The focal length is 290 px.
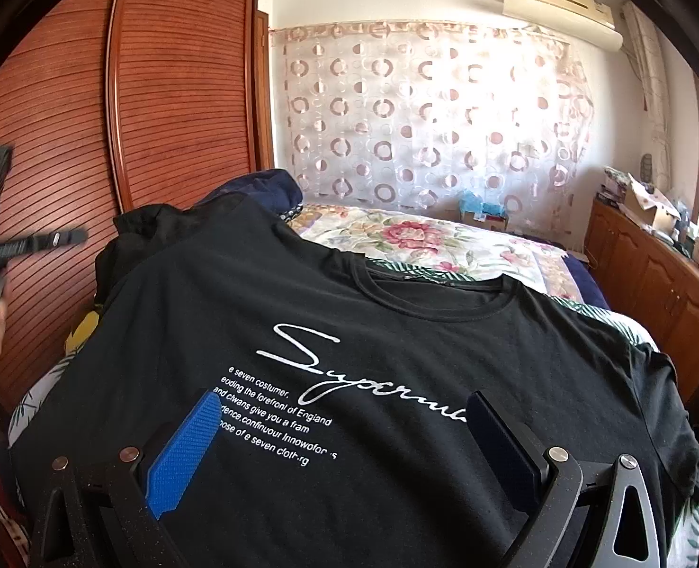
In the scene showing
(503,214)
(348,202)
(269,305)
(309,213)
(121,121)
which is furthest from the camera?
(348,202)

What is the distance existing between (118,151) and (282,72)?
5.553 feet

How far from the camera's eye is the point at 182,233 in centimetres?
36.7

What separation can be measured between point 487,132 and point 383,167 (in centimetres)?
75.7

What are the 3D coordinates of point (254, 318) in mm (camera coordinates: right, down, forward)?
(-88, 30, 268)

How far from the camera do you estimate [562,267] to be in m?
0.995

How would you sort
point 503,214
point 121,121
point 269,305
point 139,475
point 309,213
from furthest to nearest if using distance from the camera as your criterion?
point 503,214
point 309,213
point 121,121
point 269,305
point 139,475

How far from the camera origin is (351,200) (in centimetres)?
219.6

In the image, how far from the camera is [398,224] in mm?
1253

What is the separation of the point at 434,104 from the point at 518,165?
652 millimetres

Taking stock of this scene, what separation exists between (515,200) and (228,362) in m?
2.001

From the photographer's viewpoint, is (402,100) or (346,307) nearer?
(346,307)

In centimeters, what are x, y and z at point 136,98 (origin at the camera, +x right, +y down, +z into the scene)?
(-65.9, -61.3, 64.0)

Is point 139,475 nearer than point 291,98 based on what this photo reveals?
Yes

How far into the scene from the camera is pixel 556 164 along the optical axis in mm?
1486

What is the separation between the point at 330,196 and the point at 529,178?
4.706ft

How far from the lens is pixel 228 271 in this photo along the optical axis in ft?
1.064

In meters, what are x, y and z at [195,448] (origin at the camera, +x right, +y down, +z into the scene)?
(-0.054, 0.056, 0.084)

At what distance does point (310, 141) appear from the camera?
2.080 metres

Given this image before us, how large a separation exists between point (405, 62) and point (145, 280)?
2.026 metres

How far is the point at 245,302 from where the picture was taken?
0.933ft

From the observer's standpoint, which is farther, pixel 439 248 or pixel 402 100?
pixel 402 100

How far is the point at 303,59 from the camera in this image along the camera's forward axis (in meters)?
1.722
